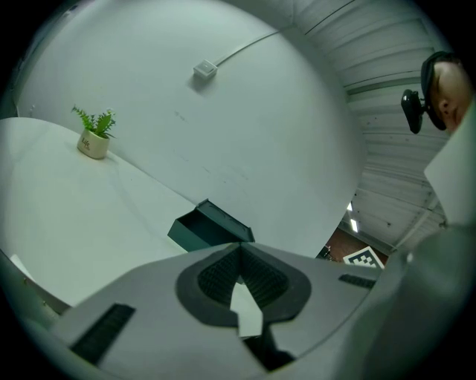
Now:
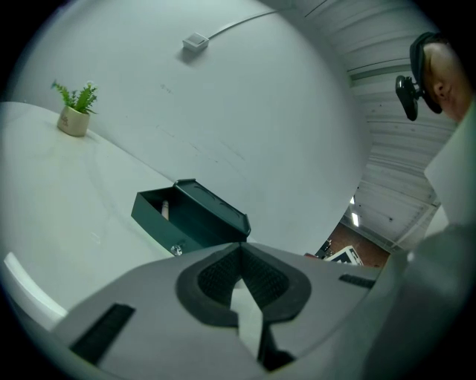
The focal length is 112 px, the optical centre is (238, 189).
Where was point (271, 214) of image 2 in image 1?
[271, 225]
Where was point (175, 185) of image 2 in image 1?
[197, 208]
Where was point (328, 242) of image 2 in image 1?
[327, 248]
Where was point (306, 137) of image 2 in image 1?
[302, 156]
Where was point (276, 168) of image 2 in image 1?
[275, 185]
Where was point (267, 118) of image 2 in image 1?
[268, 142]
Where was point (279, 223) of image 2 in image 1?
[278, 232]
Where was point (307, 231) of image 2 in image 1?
[305, 239]
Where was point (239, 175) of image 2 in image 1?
[243, 193]
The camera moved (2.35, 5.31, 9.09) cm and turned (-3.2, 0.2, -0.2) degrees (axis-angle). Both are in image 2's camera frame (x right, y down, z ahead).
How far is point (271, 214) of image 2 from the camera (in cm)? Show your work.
Match in image 1: (271, 225)
Lens distortion: small
Without the rotation = (271, 225) rotated by (3.2, -0.2, 0.2) degrees = (270, 218)
Disparity in y = 218 - 214 = 4 px, too small to triangulate
Estimated depth ~ 68.0 cm
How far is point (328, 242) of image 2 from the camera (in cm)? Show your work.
Match in image 1: (327, 248)
Lens distortion: too large to triangulate
Estimated depth ~ 232.5 cm
